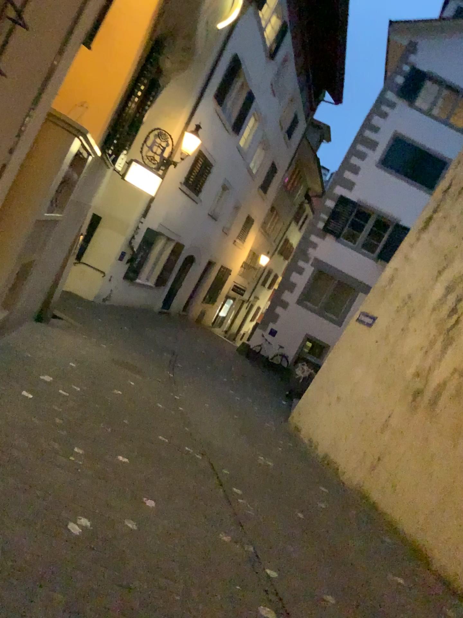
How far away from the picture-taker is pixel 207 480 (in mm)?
4664

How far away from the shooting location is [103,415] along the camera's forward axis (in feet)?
16.0

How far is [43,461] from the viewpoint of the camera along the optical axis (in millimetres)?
3240

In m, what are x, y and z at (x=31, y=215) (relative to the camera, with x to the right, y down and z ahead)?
(-1.75, -0.77, 4.53)

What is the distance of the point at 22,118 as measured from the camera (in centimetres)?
256

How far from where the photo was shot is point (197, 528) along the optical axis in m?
3.47

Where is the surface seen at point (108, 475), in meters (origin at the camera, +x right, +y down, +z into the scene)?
(-0.85, 1.20, 3.57)

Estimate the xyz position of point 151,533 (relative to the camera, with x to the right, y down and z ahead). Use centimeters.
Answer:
(-47, 136, 305)

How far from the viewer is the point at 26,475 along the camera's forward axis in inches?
115

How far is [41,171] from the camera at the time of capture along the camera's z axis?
4.33 metres

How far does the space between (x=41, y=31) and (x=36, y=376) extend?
3.34m

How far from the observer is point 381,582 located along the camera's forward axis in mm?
4078

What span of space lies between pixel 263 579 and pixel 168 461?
1.63 m

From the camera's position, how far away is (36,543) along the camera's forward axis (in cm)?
232
